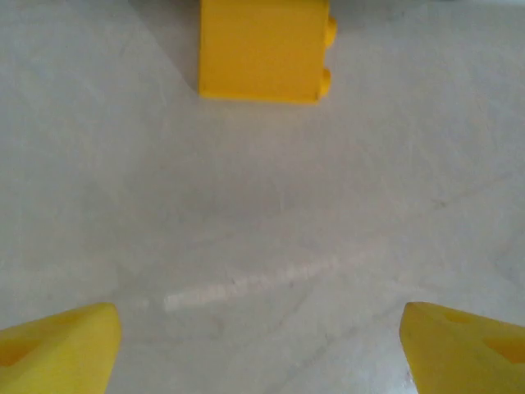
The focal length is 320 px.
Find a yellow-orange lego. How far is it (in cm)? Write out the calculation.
Pixel: (263, 47)
Endpoints: (200, 51), (324, 51)
Apparent span = 324 - 200 = 124 px
True span ≈ 3.8 cm
Depth = focal length × true span / apparent span = 320 × 3.8 / 124 = 9.8 cm
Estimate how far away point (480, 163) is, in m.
0.14
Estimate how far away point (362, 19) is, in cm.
11.5
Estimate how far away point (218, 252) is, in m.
0.12
